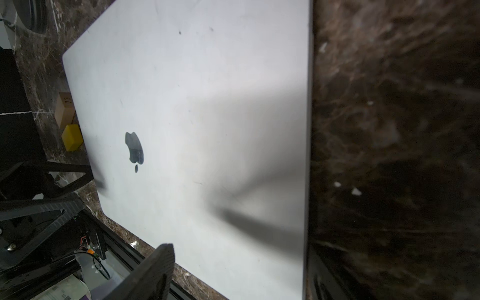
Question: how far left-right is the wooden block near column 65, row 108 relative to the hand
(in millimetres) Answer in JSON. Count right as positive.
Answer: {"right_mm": -267}

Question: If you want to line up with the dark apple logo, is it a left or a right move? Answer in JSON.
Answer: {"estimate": "left"}

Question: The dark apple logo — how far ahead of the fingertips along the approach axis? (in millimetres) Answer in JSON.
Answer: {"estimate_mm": 83}

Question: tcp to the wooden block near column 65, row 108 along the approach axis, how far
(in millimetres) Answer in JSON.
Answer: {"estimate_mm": 196}

